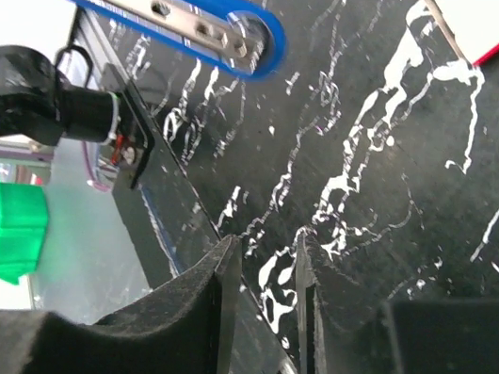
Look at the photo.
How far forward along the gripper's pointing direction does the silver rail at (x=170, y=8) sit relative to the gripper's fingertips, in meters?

0.096

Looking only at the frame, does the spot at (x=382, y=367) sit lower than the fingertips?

Yes.

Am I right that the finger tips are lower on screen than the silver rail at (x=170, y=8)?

Yes.

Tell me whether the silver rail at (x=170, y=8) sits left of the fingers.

Yes.

